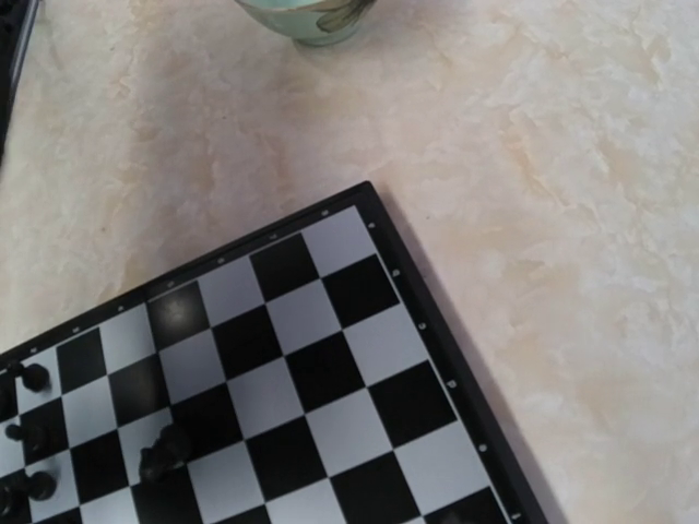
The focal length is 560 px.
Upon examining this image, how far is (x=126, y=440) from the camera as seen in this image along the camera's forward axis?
0.266m

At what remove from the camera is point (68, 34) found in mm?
487

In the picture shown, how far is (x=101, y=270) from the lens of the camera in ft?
1.120

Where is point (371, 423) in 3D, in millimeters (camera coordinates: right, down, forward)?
(12, 73, 247)

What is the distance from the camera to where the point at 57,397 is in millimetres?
286

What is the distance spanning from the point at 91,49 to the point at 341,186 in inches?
11.89

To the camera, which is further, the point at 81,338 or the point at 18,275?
the point at 18,275

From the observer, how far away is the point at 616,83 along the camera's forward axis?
32.6 cm

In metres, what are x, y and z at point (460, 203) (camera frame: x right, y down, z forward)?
(0.065, -0.033, 0.309)

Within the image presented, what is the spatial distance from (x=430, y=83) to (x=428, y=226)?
0.361 feet

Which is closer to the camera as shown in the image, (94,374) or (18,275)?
(94,374)

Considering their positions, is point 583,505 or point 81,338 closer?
point 583,505

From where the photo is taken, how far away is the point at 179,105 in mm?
397

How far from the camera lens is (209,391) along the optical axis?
0.886 feet

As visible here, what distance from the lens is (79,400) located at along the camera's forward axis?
0.283m

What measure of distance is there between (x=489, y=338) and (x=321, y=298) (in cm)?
8.7

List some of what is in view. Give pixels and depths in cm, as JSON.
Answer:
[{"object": "board", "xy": [328, 360], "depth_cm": 26.5}, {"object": "pale green bowl", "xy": [306, 16], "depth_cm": 33.3}]

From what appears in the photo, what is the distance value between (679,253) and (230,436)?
24.8 cm
